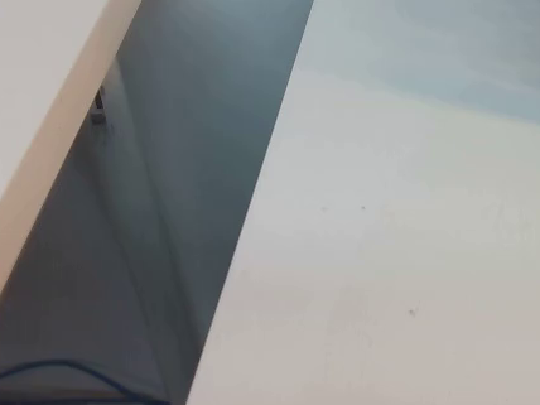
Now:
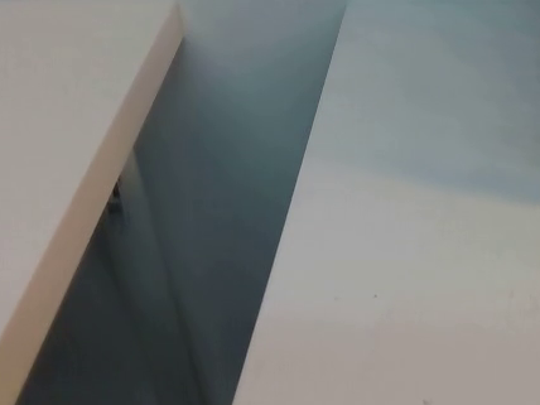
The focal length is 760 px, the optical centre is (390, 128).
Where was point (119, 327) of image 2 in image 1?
[102, 239]
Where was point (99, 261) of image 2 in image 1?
[81, 173]
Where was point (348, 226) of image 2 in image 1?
[336, 138]
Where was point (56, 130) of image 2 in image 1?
[33, 32]
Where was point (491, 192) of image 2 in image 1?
[483, 109]
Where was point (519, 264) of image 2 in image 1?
[508, 180]
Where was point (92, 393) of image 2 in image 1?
[76, 303]
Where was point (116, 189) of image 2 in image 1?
[98, 100]
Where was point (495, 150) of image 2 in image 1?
[488, 67]
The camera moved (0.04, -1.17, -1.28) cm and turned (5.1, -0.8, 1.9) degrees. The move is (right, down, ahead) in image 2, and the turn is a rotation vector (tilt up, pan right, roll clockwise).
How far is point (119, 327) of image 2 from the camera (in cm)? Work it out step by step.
Same point in image 1: (102, 239)
Lens distortion: small
Corrected for the turn = (102, 239) rotated by (-5.1, 0.8, -1.9) degrees = (114, 318)
Disparity in y = 318 − 327 = -9 px, too small to triangulate
Depth by eye ≈ 75.0 cm
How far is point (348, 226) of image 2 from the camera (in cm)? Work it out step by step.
Same point in image 1: (336, 138)
Lens distortion: small
Corrected for the turn = (336, 138) rotated by (-5.1, 0.8, -1.9) degrees = (348, 207)
Disparity in y = 207 − 226 = -19 px
Pixels from centre = 207 − 128 = 79 px
Depth = (focal length × move down − pixels from centre × move ahead) ÷ disparity = (760 × (-1.17) − 79 × (-1.28)) ÷ (-19) = (-889.2 − (-101.12)) ÷ (-19) = -788.08 ÷ (-19) = 41.5 cm
